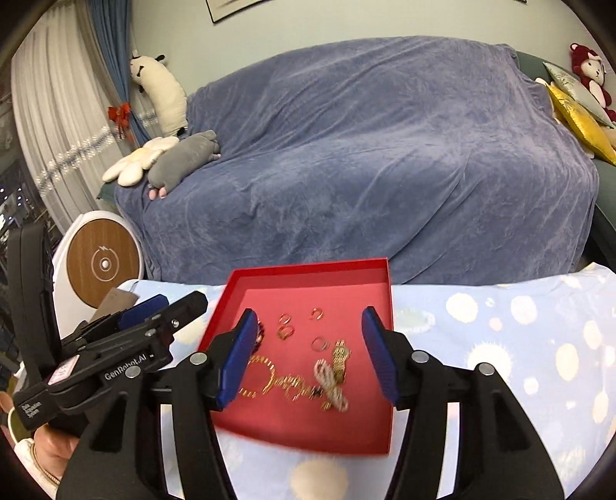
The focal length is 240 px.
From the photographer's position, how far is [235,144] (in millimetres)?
1142

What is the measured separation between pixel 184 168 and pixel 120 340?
114.5cm

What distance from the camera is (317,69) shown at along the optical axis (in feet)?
2.890

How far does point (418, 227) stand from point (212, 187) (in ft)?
2.483

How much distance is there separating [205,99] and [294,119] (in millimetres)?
730

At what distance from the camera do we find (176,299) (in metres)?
0.414

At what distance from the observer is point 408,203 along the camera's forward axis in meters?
0.635

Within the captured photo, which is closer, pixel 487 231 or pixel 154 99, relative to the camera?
pixel 487 231

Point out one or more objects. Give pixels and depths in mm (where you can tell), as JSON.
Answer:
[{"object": "red tray", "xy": [308, 269], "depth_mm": 337}, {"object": "pearl strand", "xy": [331, 387]}, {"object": "gold watch", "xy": [341, 358], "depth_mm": 254}]

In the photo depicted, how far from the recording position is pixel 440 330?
0.251 metres

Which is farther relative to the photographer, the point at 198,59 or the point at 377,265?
the point at 198,59

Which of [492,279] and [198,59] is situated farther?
[198,59]

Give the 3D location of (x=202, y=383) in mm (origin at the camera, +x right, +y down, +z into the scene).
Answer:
(-36, 45, 65)

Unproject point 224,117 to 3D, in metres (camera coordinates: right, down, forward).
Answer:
(-0.498, -0.782, 1.187)

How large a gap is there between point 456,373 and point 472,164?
2.371ft

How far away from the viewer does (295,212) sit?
0.755 m

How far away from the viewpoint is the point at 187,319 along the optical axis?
0.136 metres

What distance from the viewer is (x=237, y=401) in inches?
9.68
